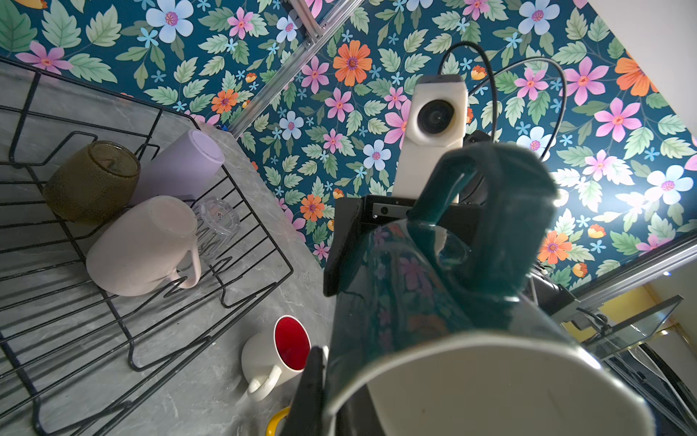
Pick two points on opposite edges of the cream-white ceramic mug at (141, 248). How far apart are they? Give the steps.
Real size ≈ 10.4 cm
Edges: (136, 206), (148, 292)
Size in the image = sqrt((148 - 136)^2 + (292 - 206)^2) = 87 px
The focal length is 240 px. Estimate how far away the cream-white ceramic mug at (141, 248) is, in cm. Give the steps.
Distance from the camera = focal length * real size / size in the image = 240 * 10.4 / 87 = 28.7 cm
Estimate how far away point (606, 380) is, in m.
0.063
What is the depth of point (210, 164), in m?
0.356
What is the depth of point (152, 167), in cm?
35.0
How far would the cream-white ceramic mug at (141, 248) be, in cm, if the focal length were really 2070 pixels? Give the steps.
Distance from the camera = focal length * real size / size in the image = 2070 * 10.4 / 87 = 247.4 cm
